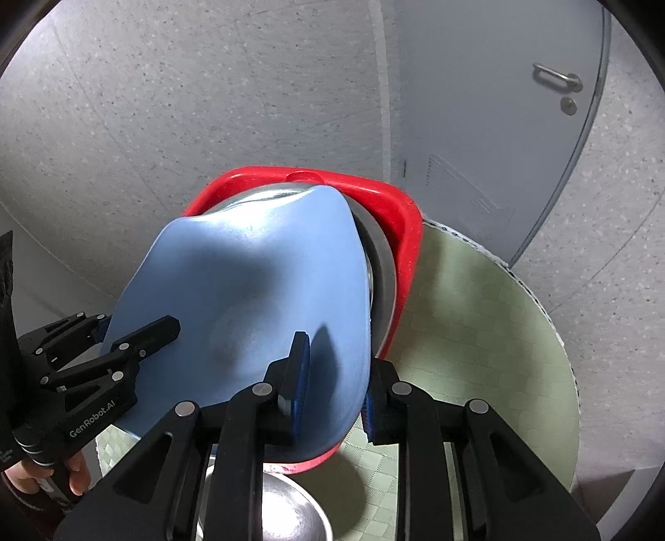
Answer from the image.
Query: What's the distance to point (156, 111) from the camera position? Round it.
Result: 26 inches from the camera.
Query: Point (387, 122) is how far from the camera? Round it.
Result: It's roughly 43 inches from the lens.
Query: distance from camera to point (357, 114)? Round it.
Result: It's roughly 40 inches from the lens.
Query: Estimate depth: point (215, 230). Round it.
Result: I'd say 8 inches.
